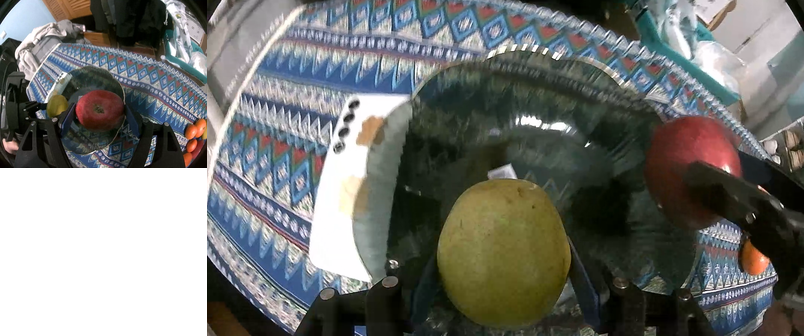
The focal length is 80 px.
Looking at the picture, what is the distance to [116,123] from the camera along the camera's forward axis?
0.305 ft

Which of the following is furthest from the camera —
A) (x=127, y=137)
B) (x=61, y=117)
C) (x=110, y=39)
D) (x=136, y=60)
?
(x=110, y=39)

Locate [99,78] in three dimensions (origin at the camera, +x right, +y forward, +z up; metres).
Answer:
(-0.001, 0.254, 0.017)

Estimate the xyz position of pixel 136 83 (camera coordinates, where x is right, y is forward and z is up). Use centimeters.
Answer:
(9.7, 20.0, 0.1)

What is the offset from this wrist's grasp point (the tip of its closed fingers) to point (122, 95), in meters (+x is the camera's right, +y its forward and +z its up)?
(0.044, 0.028, 0.012)

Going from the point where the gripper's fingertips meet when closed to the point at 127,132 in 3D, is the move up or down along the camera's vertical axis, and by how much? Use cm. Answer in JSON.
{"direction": "down", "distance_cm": 7.2}

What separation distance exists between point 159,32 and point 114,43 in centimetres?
48.3

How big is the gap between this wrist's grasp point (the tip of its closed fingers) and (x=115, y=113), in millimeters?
41

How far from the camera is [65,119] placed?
7.4 cm

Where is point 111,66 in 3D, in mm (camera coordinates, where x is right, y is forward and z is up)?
(37, 258, 58)

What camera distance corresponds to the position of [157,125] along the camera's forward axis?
0.061 m

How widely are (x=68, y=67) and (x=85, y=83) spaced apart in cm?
13.5

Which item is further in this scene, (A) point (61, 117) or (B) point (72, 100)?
(B) point (72, 100)

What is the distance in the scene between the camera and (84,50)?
32.2cm

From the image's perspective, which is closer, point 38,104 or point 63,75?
point 38,104

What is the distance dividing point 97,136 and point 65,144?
0.107 metres

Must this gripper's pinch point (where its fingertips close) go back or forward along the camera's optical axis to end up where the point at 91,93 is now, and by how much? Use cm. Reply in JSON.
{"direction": "back", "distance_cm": 2.3}

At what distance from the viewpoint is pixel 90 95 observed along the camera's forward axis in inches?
4.07

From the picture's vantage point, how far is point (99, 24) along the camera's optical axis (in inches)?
16.78

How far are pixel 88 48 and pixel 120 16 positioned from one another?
23.5cm

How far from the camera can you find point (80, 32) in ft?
2.357

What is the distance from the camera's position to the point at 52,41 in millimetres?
414

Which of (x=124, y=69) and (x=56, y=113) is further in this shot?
(x=124, y=69)

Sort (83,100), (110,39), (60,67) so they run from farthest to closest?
(110,39) > (60,67) > (83,100)

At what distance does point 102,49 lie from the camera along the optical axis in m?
0.287

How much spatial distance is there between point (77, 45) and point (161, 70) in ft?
1.201
